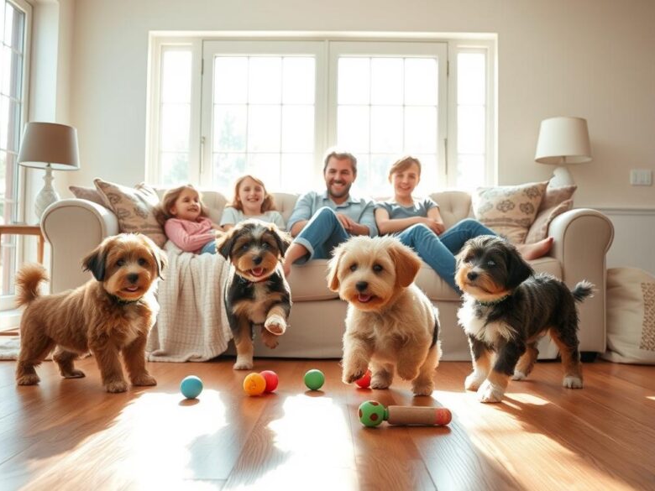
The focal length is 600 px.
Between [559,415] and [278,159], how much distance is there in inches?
156

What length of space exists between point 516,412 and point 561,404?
27 cm

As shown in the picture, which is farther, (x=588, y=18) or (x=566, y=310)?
(x=588, y=18)

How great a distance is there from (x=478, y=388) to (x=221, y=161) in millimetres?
3728

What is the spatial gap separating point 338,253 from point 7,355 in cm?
203

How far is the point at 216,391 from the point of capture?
2422mm

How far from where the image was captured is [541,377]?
2892mm

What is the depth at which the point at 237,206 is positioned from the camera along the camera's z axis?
4007 mm

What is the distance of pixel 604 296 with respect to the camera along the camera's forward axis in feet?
11.1

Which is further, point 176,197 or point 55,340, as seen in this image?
point 176,197

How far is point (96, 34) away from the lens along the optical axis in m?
5.42

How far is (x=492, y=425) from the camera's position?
75.3 inches

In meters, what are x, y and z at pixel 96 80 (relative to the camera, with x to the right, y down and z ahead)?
(-2.10, -1.50, 5.41)

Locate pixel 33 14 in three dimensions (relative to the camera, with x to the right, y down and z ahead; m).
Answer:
(-2.57, -2.01, 5.16)

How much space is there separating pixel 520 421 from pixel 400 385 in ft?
2.30

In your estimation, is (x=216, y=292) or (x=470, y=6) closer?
(x=216, y=292)

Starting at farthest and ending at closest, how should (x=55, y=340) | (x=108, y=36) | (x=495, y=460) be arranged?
(x=108, y=36)
(x=55, y=340)
(x=495, y=460)

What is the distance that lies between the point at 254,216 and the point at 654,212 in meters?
3.79

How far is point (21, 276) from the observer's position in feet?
8.16

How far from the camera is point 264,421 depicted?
1.92 m

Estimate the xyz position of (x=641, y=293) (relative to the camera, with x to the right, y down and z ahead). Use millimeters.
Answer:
(1741, 265, 3330)

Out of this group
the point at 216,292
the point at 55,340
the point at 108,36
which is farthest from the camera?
the point at 108,36

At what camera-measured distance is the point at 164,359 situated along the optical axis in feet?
10.6
